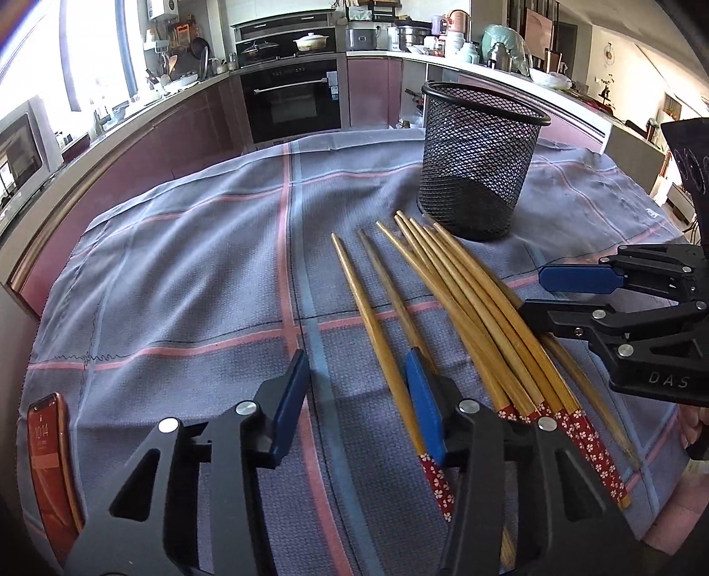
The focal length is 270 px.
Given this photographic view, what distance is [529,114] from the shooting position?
0.14m

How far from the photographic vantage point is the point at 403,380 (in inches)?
4.56

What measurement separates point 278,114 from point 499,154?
2291mm

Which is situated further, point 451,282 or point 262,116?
point 262,116

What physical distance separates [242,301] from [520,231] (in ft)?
0.67

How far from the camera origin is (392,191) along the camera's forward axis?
0.690 ft

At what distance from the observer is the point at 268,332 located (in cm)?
13.3

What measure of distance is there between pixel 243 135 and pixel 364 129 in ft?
3.42

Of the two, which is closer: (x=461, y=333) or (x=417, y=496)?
(x=417, y=496)

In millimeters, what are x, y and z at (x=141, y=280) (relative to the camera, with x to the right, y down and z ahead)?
(-161, -4, 157)

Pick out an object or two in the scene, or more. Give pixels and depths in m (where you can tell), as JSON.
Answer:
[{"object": "black mesh cup", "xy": [481, 160]}, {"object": "grey-blue cloth", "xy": [200, 266], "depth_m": 0.162}, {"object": "red phone", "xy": [49, 457]}, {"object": "oven", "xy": [293, 102], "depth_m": 1.802}]

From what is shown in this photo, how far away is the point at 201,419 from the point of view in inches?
4.00

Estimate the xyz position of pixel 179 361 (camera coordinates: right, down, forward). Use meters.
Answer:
(-0.096, 0.041, 0.121)

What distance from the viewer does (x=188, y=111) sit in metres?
0.86

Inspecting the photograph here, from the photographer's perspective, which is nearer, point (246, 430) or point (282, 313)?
point (246, 430)

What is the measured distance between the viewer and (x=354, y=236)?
0.588ft

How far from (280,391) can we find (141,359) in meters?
0.11

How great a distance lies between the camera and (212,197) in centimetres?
21.9
